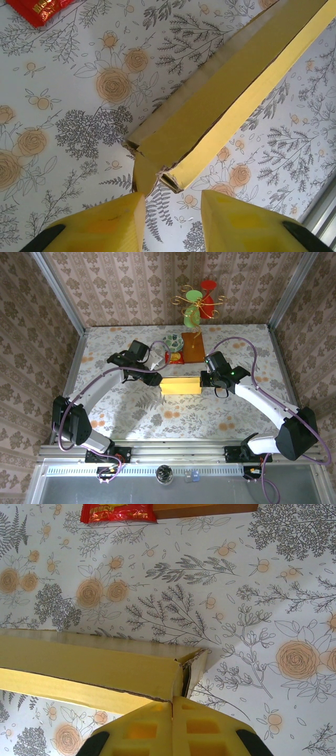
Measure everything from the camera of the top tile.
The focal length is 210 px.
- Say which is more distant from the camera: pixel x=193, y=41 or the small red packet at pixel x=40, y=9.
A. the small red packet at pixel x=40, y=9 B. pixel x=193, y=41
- B
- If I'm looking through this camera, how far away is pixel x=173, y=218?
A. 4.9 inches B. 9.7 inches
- B
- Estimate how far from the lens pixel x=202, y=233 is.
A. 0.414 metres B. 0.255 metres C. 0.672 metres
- B
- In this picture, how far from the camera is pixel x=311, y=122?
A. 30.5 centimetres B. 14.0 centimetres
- A
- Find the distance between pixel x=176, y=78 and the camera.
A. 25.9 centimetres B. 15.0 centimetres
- A
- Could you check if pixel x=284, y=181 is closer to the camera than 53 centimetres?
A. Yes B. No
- A
